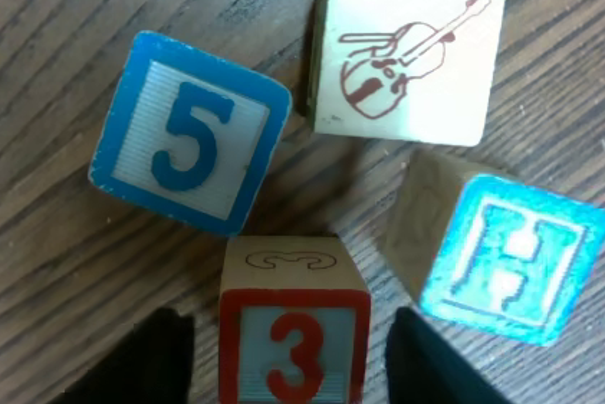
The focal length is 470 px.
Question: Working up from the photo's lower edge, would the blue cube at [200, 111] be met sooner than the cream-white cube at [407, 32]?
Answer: yes

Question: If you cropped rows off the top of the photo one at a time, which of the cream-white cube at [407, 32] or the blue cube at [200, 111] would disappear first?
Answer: the cream-white cube

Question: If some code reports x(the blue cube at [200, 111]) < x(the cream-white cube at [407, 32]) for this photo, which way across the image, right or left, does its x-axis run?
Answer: right

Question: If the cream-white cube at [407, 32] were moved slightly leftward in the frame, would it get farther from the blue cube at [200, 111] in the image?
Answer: no

